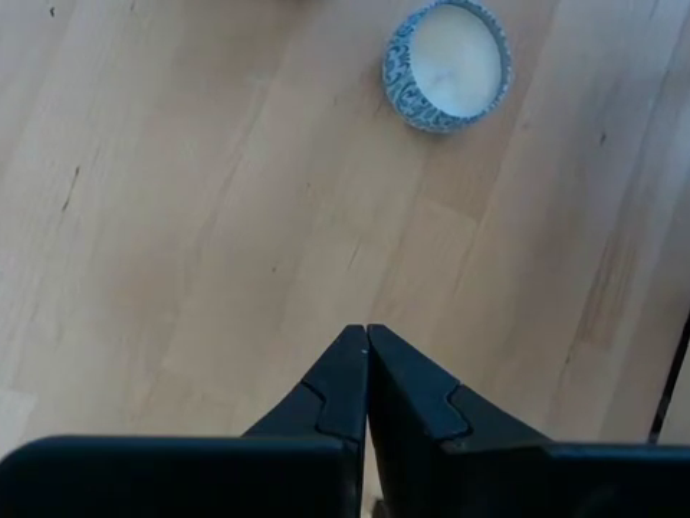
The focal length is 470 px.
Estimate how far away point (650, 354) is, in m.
0.318
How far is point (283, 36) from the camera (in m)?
0.237
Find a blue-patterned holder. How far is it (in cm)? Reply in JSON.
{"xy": [421, 114], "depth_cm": 23.2}
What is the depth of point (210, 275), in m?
0.233
